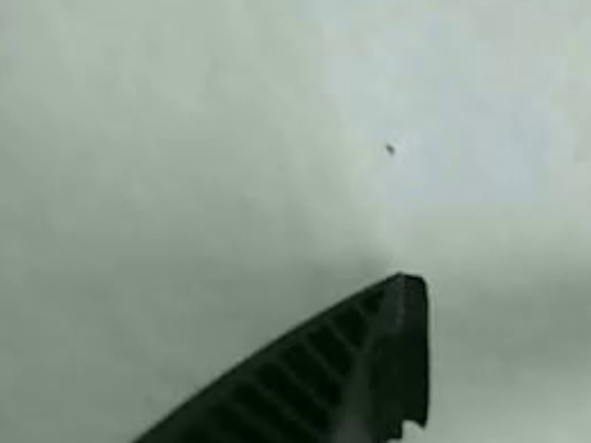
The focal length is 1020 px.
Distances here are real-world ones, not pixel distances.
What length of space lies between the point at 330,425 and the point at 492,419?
0.105ft

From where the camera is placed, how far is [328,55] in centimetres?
12.3

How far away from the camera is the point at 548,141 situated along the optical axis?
0.12 meters

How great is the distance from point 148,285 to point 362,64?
0.120 feet

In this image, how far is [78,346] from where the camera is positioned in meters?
0.13

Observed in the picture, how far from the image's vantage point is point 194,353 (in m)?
0.13

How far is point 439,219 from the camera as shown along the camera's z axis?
12.5cm

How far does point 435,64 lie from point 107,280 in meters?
0.05

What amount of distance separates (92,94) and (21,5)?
0.041 feet

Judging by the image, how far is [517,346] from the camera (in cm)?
12.7

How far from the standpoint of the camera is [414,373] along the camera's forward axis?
0.12 meters

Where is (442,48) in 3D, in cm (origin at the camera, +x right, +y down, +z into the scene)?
(1.7, -2.1, 12.2)

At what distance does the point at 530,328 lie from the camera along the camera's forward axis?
127 mm

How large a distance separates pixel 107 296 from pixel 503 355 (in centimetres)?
4.8

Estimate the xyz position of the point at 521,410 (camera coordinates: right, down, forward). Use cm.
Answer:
(2.8, 2.4, 12.8)

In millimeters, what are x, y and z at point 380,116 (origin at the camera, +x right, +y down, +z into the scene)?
(10, -13, 123)

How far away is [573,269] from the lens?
0.12 metres
